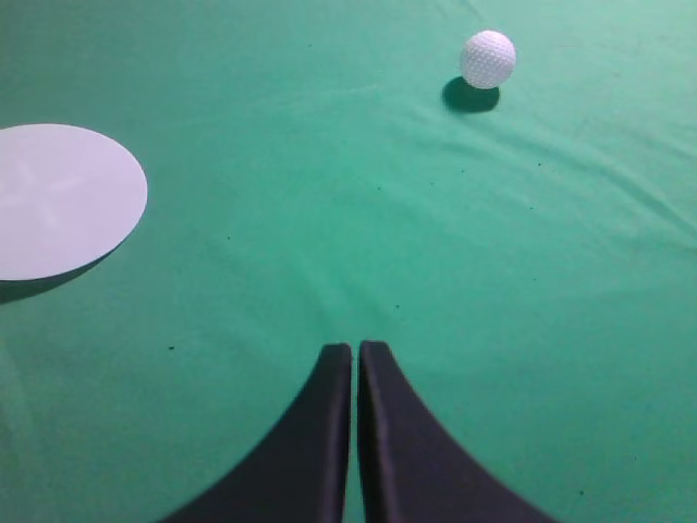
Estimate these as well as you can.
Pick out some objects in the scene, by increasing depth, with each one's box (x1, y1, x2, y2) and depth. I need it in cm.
white round plate: [0, 124, 147, 281], 31.6 cm
white golf ball: [461, 31, 516, 89], 37.8 cm

